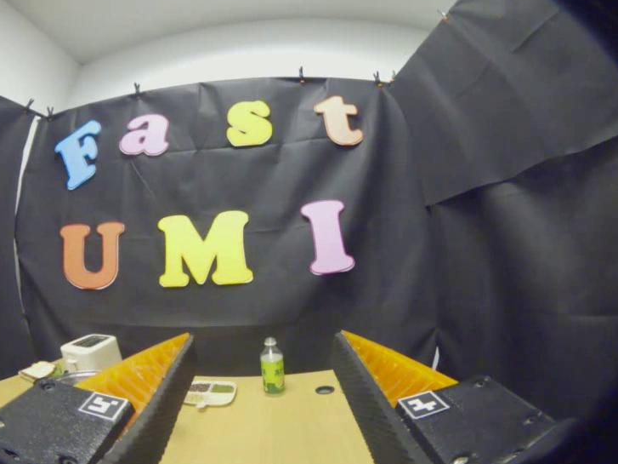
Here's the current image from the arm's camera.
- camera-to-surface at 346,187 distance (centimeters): 108.4
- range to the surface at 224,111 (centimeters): 105.9
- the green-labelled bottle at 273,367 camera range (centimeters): 64.5
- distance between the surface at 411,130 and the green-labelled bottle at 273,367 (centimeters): 120.4
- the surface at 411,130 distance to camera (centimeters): 114.1
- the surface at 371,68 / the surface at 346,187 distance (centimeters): 106.4
